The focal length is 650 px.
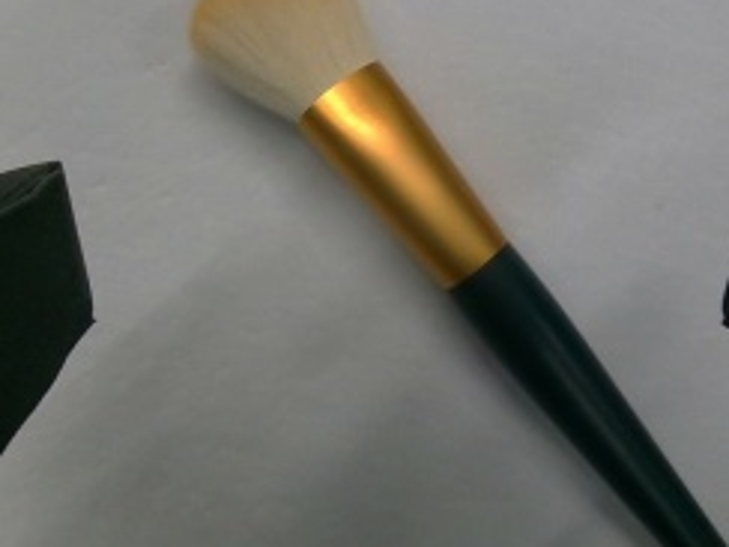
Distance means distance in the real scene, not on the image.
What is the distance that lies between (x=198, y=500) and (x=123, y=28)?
0.341 feet

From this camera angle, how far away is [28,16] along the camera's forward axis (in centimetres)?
14.1

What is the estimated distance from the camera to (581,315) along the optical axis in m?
0.145

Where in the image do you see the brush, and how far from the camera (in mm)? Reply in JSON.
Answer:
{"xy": [440, 228], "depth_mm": 132}

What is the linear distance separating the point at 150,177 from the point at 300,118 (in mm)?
36

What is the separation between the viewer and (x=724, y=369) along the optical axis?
14.6 centimetres

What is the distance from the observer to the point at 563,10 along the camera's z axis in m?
0.147

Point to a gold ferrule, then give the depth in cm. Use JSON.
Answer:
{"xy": [404, 171], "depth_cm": 13.2}

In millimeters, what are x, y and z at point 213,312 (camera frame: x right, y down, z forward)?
(-33, 8, 141)

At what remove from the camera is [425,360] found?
0.143 meters

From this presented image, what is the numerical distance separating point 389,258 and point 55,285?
76 millimetres

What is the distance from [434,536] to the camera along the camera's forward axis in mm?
142

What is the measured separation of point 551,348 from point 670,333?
3.3 centimetres

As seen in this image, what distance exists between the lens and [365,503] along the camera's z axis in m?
0.141

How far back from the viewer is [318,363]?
142mm

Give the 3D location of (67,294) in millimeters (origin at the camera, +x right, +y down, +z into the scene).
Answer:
(-38, 3, 83)
